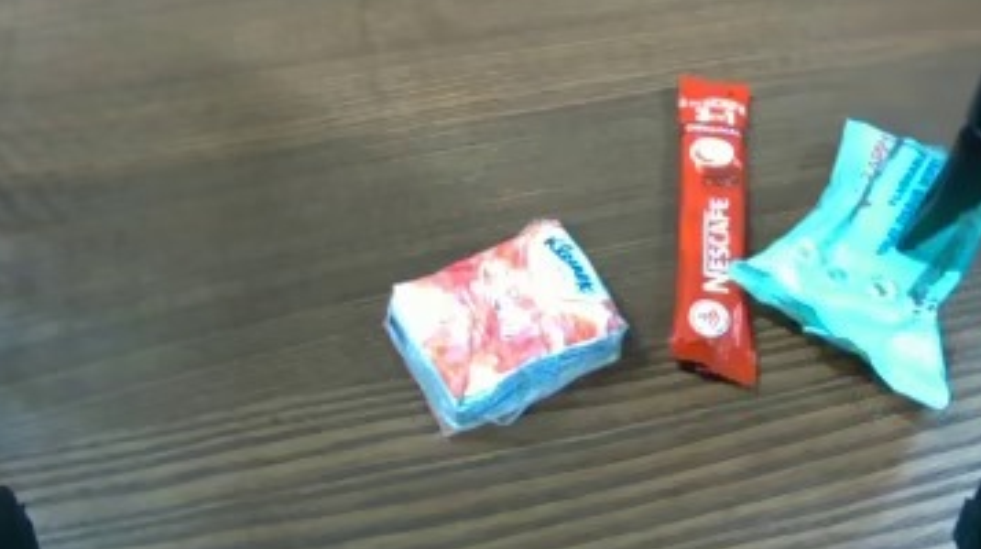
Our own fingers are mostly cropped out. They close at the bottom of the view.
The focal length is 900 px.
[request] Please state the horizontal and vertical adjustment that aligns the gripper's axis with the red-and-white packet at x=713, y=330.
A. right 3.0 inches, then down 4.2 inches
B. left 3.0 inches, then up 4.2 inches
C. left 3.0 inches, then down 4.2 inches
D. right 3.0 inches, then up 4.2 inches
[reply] A.
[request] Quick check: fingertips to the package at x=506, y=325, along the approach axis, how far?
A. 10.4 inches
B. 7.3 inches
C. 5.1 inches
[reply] B.
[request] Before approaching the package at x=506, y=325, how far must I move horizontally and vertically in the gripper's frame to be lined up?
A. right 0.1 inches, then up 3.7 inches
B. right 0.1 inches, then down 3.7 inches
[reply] B.
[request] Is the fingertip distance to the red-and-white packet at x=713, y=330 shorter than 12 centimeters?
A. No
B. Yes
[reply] A.
